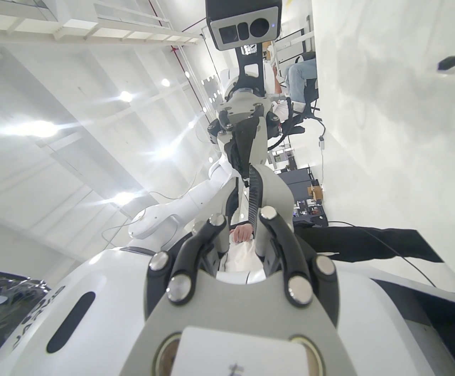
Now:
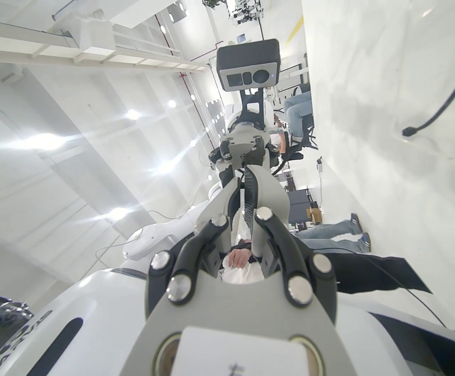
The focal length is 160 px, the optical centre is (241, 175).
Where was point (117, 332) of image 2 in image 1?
[129, 302]
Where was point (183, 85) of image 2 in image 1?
[176, 60]
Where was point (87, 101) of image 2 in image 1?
[76, 83]
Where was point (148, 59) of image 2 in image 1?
[135, 31]
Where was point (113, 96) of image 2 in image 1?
[103, 76]
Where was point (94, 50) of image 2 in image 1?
[75, 22]
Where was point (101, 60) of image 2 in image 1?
[84, 35]
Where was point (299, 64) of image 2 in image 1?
[301, 30]
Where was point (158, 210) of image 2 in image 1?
[162, 193]
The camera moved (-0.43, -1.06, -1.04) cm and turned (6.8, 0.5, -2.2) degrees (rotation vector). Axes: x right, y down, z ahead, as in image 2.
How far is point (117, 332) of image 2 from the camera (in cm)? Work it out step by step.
Match in image 1: (129, 302)
Lens distortion: small
With the camera's turn undone = (129, 302) rotated by (-6.8, -0.5, 2.2) degrees = (109, 332)
Disparity in x = 109 - 117 = -8 px, too small to triangulate
Depth ~ 25.8 cm
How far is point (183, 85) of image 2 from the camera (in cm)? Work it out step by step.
Match in image 1: (176, 60)
Lens distortion: small
With the camera's turn undone = (176, 60) rotated by (-6.8, -0.5, 2.2) degrees = (183, 84)
Disparity in y = 84 - 85 = -1 px, too small to triangulate
Depth ~ 638.5 cm
